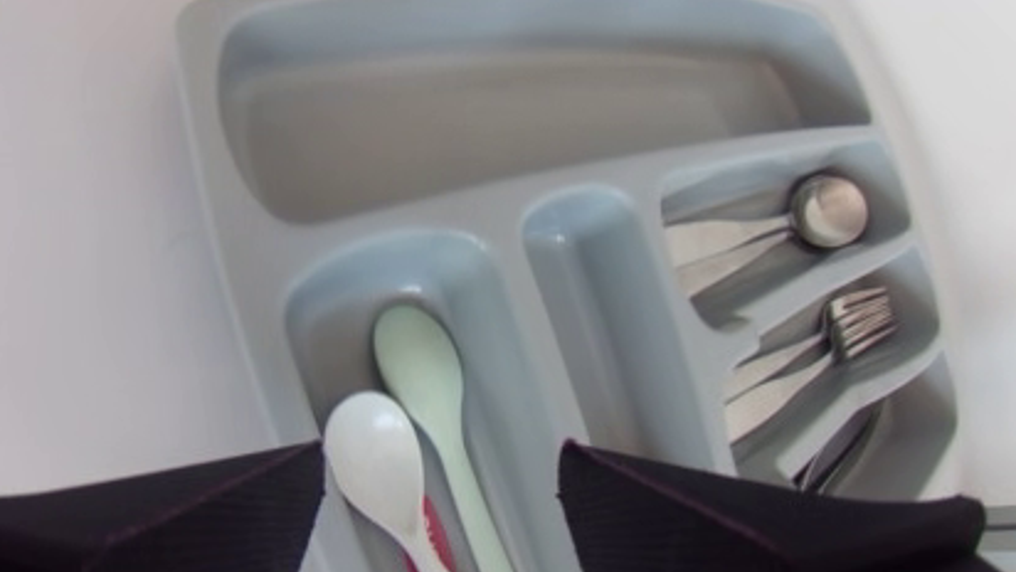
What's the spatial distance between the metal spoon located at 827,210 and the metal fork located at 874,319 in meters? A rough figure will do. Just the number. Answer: 0.07
